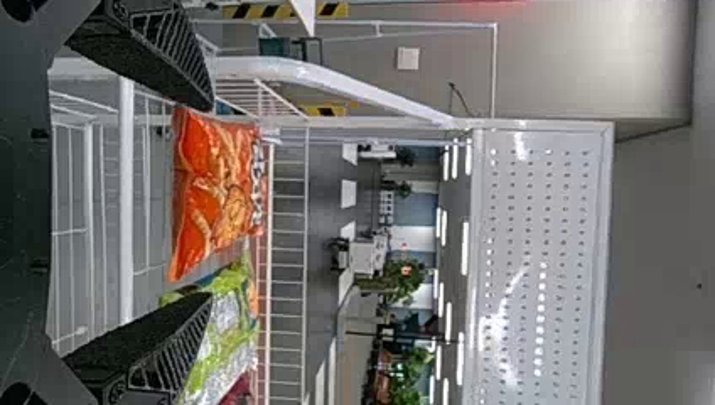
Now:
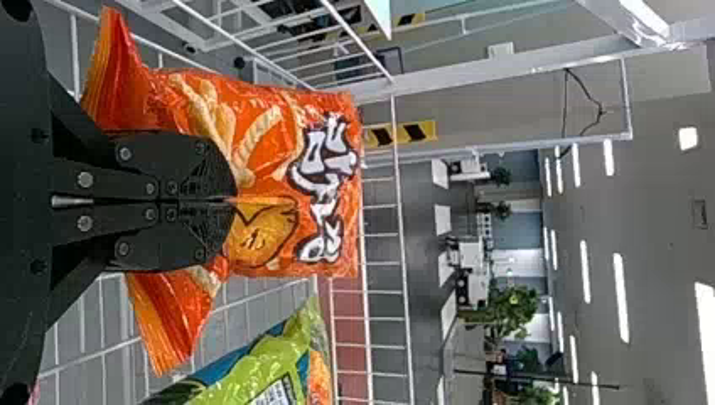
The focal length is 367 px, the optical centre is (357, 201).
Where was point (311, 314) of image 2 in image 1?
[246, 260]
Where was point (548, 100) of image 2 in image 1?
[441, 104]
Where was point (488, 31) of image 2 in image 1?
[399, 35]
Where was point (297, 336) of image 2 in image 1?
[240, 271]
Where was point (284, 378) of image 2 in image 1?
[235, 290]
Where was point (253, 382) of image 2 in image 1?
[221, 289]
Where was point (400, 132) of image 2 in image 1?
[313, 111]
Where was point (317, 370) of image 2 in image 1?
[251, 289]
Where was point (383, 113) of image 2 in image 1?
[301, 94]
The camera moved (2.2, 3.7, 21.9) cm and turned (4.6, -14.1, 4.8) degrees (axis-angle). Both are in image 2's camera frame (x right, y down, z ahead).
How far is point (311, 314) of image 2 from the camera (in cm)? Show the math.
In image 1: (246, 260)
Lens distortion: small
Without the rotation = (246, 260) rotated by (-4.6, 14.1, -4.8) degrees = (345, 293)
Parallax in x = 345 - 311 = 34 px
Pixels from centre = 345 - 357 = -12 px
Depth = (focal length * move right - pixels from centre * move ahead) / parallax = (367 * 2.2 - (-12) * 21.9) / 34 = (807.4 - (-262.8)) / 34 = 1070.2 / 34 = 31.5 cm
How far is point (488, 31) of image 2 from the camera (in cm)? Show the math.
In image 1: (399, 35)
Lens distortion: small
Without the rotation = (399, 35) rotated by (-4.6, 14.1, -4.8) degrees = (478, 55)
Parallax in y = 55 - 31 = 24 px
Pixels from centre = 55 - 201 = -146 px
Depth = (focal length * move down - pixels from centre * move ahead) / parallax = (367 * 3.7 - (-146) * 21.9) / 24 = (1357.9 - (-3197.4)) / 24 = 4555.3 / 24 = 189.8 cm
